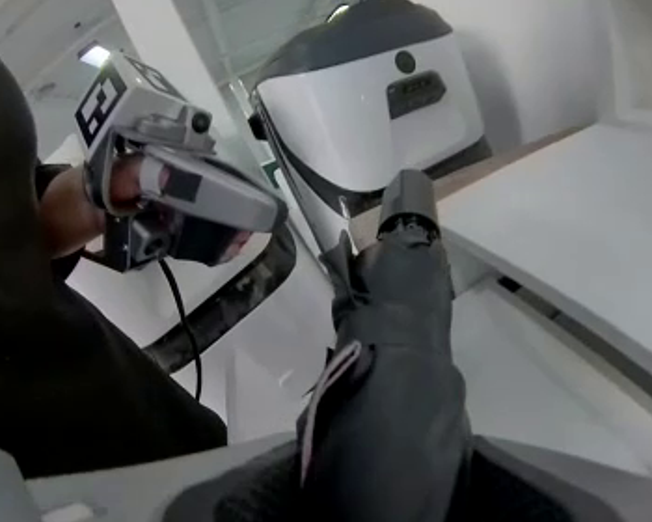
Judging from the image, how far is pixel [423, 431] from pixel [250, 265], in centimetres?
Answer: Straight line: 60 cm.
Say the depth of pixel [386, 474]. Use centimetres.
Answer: That's 7 cm.
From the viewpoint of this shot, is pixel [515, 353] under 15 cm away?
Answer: No.
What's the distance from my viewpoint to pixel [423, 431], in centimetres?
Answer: Depth: 8 cm.
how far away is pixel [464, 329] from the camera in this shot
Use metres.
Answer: The depth is 0.33 m.
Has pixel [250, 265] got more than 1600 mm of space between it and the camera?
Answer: No.
